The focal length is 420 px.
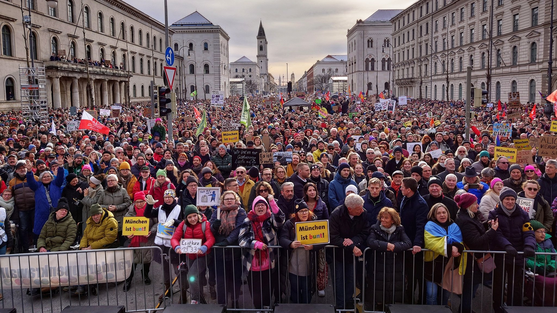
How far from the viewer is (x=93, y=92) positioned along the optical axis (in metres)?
46.4

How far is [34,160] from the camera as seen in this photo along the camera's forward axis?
34.1 feet

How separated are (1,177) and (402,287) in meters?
8.54

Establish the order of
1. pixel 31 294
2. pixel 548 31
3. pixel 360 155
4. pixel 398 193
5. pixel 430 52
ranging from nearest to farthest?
pixel 31 294
pixel 398 193
pixel 360 155
pixel 548 31
pixel 430 52

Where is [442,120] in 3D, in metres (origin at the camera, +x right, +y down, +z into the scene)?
(8.46, -1.88, 21.80)

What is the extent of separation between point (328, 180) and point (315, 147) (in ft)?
12.0

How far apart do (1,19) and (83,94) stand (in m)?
13.1

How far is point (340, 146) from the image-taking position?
14.1 m

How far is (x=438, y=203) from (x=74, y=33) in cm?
4726

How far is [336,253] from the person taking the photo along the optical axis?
5.70m

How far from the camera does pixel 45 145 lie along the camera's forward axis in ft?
45.5

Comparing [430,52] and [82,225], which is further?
[430,52]

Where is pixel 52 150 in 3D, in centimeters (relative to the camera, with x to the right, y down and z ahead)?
(-637, -17, 1189)

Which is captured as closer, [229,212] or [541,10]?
[229,212]

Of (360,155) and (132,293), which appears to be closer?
(132,293)

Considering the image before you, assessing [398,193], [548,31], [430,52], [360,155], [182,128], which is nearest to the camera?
[398,193]

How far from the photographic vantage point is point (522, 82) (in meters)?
42.6

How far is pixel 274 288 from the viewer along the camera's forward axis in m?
5.91

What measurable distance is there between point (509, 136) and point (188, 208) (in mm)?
12029

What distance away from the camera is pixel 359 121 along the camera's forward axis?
65.3 feet

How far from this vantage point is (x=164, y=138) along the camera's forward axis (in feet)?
54.2

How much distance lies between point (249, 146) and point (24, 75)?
21.8m

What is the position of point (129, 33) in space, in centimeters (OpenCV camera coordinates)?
(-2051, -1697, 5809)
